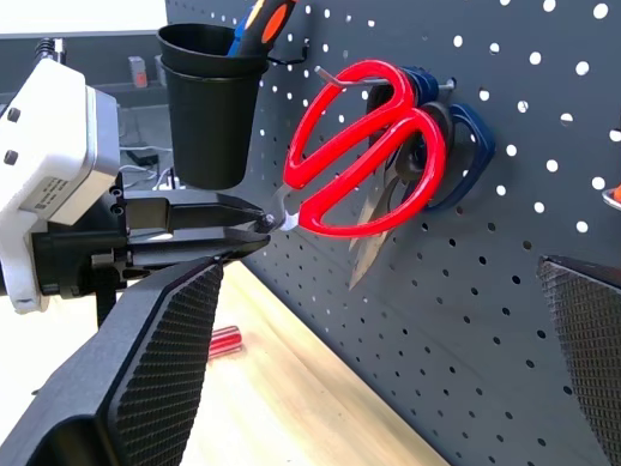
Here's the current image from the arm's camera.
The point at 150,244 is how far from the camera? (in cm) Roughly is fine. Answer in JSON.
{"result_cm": 24}

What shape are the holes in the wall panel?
Small and round

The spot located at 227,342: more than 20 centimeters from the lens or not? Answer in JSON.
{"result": true}

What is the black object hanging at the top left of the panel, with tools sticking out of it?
It is a black cup used as a tool holder.

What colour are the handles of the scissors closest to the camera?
The handles are red.

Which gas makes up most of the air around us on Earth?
Nitrogen

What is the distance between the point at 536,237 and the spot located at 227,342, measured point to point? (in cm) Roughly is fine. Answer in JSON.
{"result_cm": 30}

